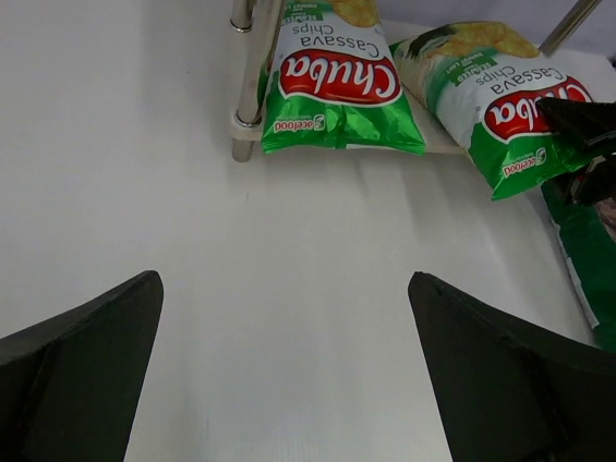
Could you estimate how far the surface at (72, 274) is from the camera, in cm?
About 39.7 cm
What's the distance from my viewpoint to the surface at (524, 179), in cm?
About 43.6 cm
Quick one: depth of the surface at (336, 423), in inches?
About 15.5 in
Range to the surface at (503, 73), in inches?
About 18.1 in
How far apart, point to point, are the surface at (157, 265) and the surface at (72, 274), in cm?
About 7.8 cm
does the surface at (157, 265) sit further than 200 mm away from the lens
Yep
